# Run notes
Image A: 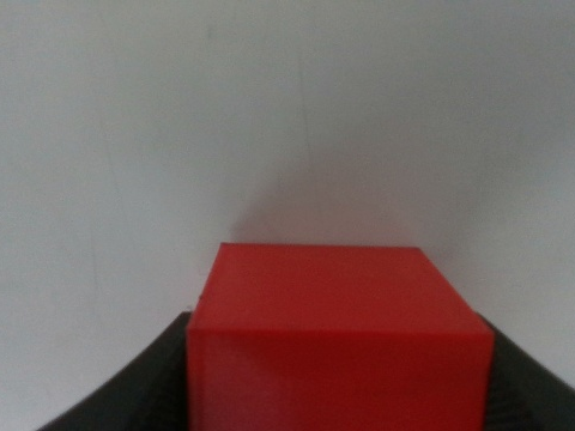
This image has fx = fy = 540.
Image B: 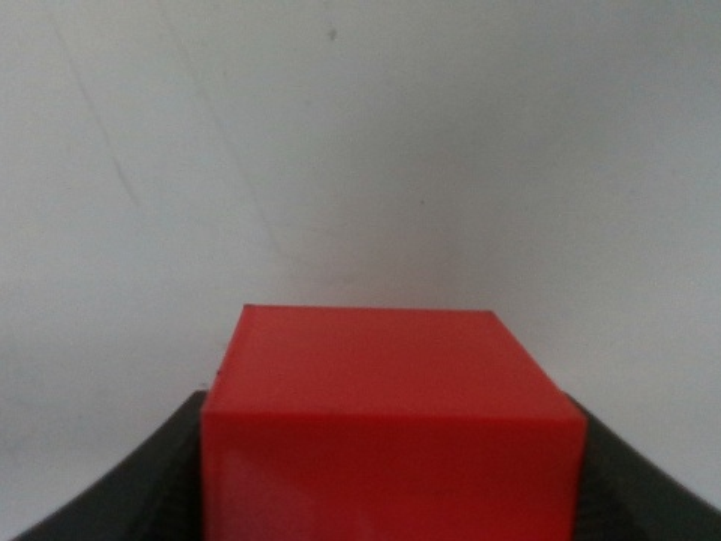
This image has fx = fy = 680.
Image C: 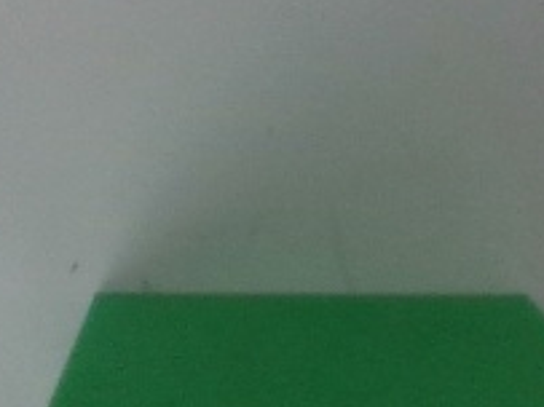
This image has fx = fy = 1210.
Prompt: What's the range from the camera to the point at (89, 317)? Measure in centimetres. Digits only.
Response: 13.3

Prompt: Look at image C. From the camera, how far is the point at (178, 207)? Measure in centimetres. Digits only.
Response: 13.9

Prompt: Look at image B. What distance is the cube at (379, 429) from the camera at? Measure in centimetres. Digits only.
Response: 9.5

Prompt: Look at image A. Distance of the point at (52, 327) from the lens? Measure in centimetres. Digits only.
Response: 14.5

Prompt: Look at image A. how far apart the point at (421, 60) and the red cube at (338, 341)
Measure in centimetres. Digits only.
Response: 6.8

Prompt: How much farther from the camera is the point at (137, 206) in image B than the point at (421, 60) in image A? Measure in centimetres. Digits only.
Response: 3.0

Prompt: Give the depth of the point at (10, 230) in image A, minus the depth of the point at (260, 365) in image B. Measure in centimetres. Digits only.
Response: 2.8

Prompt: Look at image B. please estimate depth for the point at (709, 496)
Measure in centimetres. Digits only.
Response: 18.1

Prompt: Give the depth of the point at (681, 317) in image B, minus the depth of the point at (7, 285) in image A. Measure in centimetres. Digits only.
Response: 2.9

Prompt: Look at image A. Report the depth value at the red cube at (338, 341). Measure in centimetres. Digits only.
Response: 9.5

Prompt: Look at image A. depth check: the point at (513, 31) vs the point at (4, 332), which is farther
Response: point at (4, 332)

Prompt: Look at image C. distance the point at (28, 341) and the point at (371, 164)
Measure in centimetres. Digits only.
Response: 4.5

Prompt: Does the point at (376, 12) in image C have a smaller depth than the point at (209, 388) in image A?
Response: no

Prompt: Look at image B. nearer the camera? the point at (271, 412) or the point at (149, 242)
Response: point at (271, 412)

